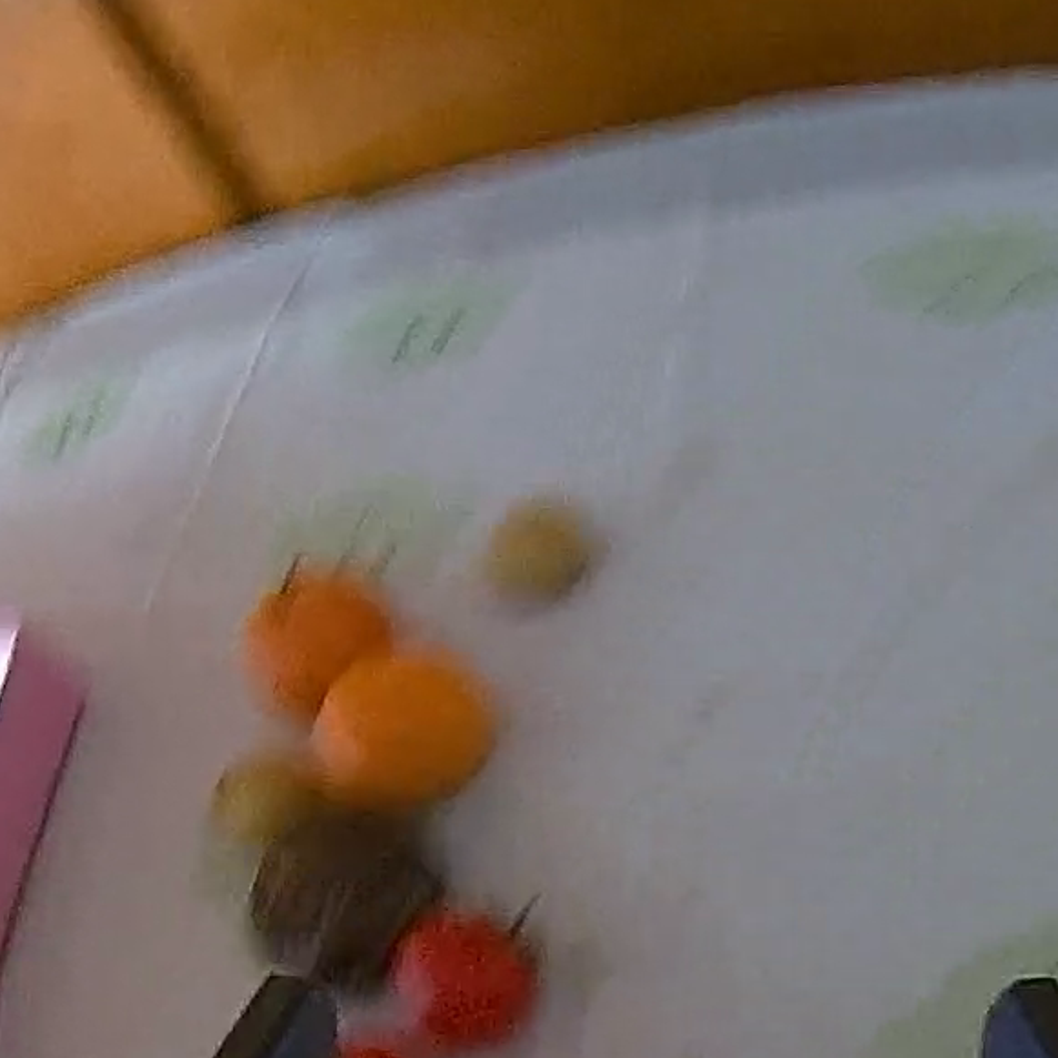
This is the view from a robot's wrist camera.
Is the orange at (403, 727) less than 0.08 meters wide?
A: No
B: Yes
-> B
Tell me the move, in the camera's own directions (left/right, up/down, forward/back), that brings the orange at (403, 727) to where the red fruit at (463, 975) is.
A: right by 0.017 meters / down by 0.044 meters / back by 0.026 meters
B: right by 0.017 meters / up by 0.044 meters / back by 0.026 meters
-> A
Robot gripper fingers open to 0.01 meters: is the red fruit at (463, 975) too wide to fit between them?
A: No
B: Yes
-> B
